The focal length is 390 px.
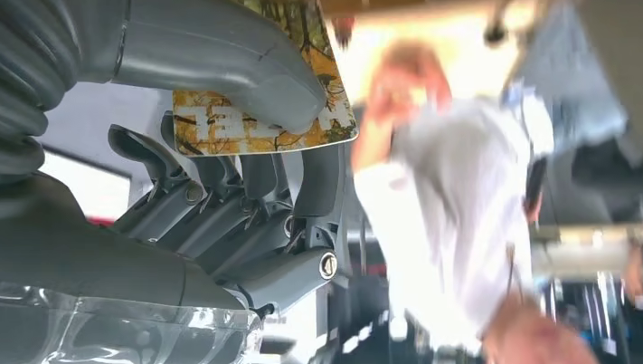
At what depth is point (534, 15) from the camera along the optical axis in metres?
0.405

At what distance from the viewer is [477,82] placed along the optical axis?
55.9 centimetres

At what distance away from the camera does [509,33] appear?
0.435m

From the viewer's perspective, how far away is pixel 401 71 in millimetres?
470

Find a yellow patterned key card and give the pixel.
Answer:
(207, 127)
